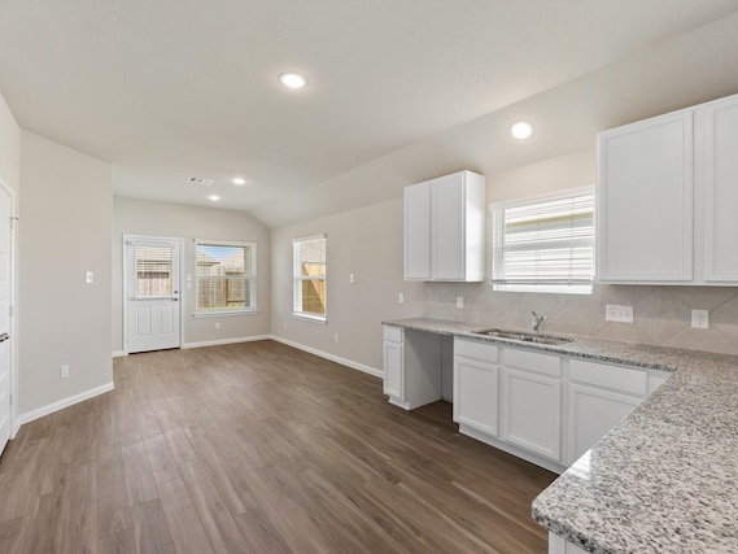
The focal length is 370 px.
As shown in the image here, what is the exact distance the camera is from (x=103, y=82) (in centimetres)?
252

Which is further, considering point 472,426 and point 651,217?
point 472,426

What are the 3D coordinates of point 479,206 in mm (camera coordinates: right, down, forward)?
(1061, -674, 3559)

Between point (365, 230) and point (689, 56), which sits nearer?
point (689, 56)

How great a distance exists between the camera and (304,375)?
4.97 meters

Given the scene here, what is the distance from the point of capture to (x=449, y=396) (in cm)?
399

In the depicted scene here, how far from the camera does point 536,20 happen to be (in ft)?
6.14

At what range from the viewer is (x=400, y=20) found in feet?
6.25

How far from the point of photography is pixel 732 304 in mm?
2268

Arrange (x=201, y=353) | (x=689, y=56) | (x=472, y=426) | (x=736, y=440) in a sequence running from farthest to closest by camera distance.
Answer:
(x=201, y=353), (x=472, y=426), (x=689, y=56), (x=736, y=440)

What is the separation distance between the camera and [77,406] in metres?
3.82

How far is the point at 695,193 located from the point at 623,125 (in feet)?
2.30

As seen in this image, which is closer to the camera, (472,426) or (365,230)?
(472,426)

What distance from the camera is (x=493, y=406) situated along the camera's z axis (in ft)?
9.50

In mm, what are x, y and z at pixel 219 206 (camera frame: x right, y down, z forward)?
(-2786, -1307, 6929)

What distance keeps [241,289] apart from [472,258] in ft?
17.7

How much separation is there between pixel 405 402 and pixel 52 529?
2719 mm

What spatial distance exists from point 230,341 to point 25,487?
4.81 meters

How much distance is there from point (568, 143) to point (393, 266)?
2.38 meters

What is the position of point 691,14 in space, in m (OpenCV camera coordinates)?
(1.58, -1.28, 1.80)

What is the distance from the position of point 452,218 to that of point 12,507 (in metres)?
3.74

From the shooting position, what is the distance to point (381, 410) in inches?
146

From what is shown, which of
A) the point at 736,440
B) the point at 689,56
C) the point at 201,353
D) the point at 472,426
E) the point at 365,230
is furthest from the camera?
the point at 201,353
